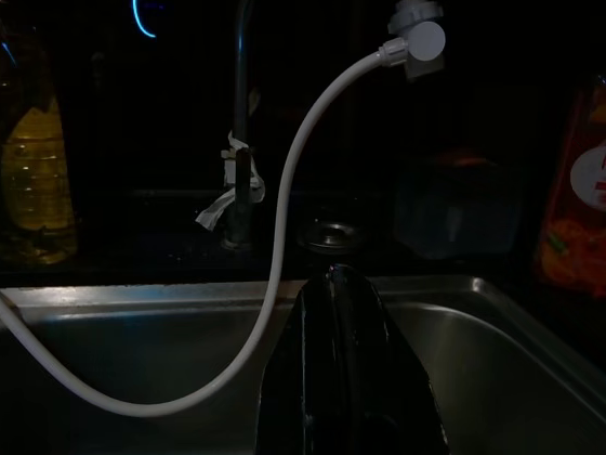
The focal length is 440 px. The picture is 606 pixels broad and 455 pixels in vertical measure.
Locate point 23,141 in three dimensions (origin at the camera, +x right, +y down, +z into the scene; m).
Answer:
(-0.261, -0.080, 0.403)

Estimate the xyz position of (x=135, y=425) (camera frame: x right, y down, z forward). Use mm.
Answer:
(-166, 196, 438)

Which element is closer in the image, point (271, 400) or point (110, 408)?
point (271, 400)

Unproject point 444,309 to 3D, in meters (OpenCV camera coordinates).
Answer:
(0.147, 0.085, 0.463)

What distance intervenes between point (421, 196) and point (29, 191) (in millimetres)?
406

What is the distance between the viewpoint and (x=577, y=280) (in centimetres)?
44.1

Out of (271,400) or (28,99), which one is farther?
(28,99)

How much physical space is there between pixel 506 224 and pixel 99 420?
48.1 cm

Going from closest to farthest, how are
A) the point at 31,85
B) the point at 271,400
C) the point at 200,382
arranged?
the point at 271,400 < the point at 31,85 < the point at 200,382

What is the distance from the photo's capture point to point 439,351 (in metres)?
0.464

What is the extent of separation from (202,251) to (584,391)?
0.372 metres

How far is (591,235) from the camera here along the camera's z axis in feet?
1.402

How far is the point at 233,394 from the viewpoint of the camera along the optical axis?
454 mm

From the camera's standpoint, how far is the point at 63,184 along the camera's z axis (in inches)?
16.84

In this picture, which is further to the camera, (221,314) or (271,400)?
(221,314)

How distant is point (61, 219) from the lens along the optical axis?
440 mm

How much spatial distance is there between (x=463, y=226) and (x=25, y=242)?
46.6 cm

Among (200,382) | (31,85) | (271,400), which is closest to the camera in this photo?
(271,400)

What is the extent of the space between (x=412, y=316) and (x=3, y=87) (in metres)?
0.445

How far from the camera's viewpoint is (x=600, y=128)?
402 millimetres

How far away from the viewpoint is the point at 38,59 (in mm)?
384

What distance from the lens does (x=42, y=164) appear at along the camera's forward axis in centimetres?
41.5

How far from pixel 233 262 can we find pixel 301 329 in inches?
15.81
